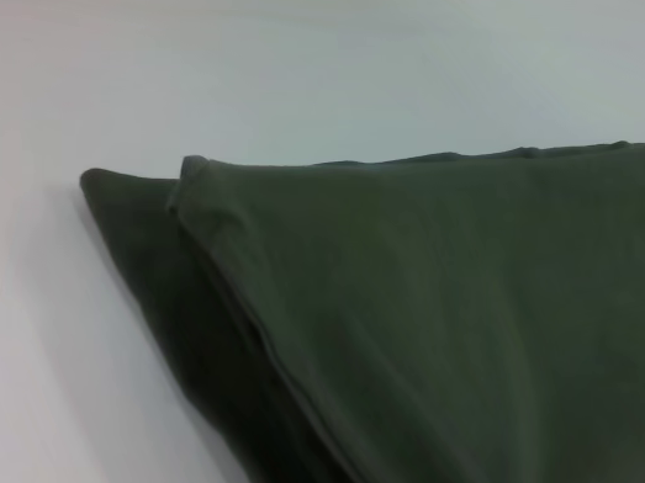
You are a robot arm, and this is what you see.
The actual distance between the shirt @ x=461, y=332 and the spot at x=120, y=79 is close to 21 cm.
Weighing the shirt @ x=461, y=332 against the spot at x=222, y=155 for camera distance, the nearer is the shirt @ x=461, y=332.
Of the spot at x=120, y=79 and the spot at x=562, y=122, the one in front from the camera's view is the spot at x=120, y=79.
